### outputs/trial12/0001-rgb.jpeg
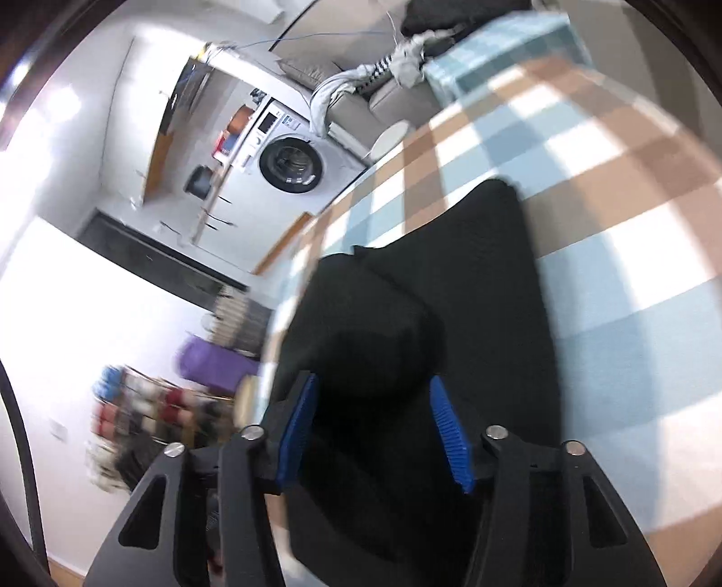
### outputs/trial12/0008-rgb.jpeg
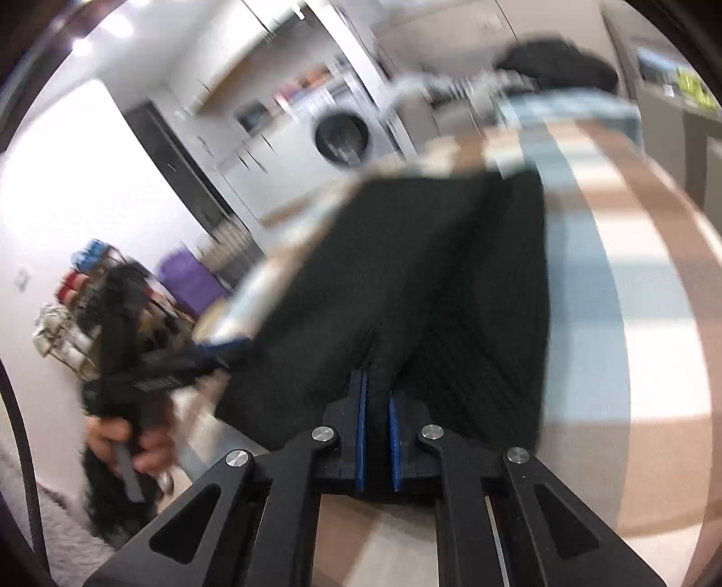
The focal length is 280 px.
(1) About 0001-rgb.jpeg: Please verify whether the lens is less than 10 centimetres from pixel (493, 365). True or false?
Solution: False.
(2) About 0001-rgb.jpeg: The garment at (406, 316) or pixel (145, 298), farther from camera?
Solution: Pixel (145, 298).
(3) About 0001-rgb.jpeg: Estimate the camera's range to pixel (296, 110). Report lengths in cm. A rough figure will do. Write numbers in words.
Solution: One hundred fifty centimetres.
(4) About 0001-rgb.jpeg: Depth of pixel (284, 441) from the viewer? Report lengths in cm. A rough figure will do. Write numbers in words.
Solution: Seven centimetres.
